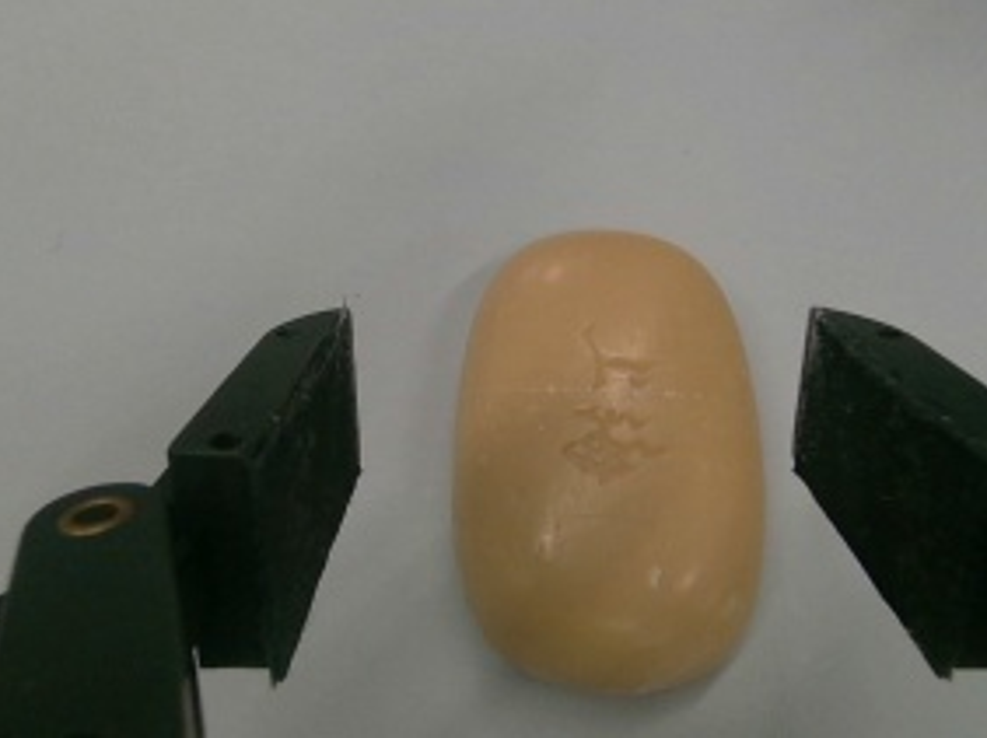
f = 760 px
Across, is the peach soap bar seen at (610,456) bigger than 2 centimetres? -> Yes.
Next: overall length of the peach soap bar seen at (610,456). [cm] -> Around 8.6 centimetres, longest side.
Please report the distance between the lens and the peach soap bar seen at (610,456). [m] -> I'd estimate 0.133 metres.
